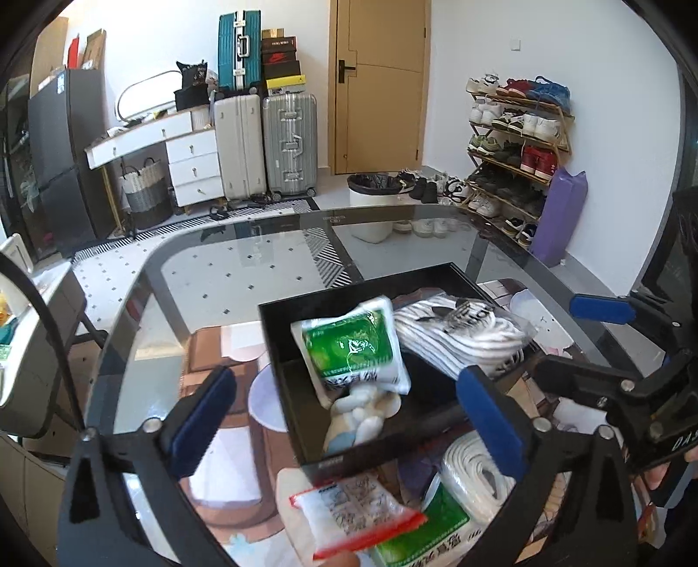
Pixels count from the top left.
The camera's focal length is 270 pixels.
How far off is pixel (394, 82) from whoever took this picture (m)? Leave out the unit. 1.79
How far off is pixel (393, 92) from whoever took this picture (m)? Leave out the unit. 1.86
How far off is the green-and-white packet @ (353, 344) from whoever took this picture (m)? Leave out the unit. 0.17
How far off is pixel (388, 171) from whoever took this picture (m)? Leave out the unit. 2.36
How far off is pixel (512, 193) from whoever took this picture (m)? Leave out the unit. 1.29
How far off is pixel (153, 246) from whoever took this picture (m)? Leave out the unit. 1.28
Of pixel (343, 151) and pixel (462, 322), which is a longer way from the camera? pixel (343, 151)
